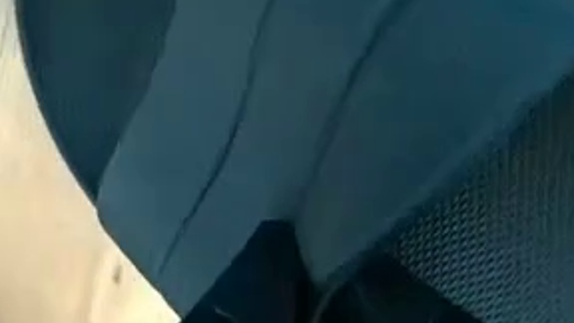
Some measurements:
### Find out if the spot at pixel <467, 318> is farther than 15 cm from the camera
Answer in JSON.
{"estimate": false}

### Less than 12 cm between the lens and the spot at pixel <355, 318>? Answer in JSON.
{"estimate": true}

### What distance is there between the spot at pixel <270, 258> and the spot at pixel <467, 318> in cm? Answer in JSON.
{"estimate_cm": 2.7}

### If I drew a straight line from the spot at pixel <266, 284> to the spot at pixel <280, 224>, how long would it be in cm? Answer in JSON.
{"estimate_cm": 2.2}

### How far away does the spot at pixel <280, 224> sit from the point where this was shot in cm? Answer in JSON.
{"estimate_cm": 10.0}

### Checking: how far is the spot at pixel <270, 258> from my camera right now in cm? Answer in JSON.
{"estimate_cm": 8.7}

